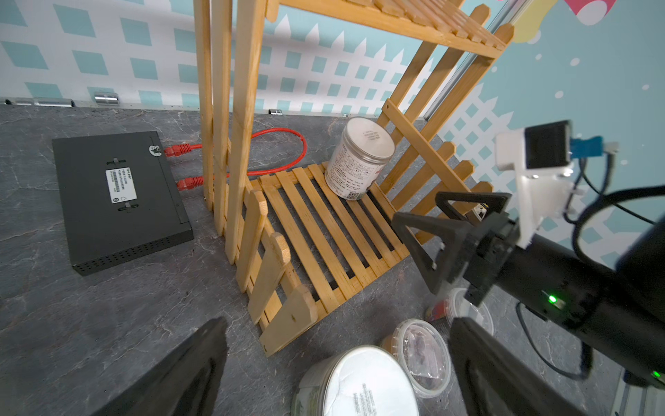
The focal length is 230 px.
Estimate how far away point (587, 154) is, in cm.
16.4
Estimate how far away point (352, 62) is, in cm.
53.0
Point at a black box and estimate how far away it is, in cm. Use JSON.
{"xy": [121, 224], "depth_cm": 24.4}
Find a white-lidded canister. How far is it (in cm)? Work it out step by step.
Position in the image: (365, 148)
Opposite edges: (336, 147), (379, 172)
Size in pixels = √((379 - 336)² + (172 - 147)²) = 50 px
Physical size ≈ 7.6 cm
Distance from the camera = focal length · physical size / size in pixels = 230 · 7.6 / 50 = 35.0 cm
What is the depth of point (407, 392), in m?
0.194
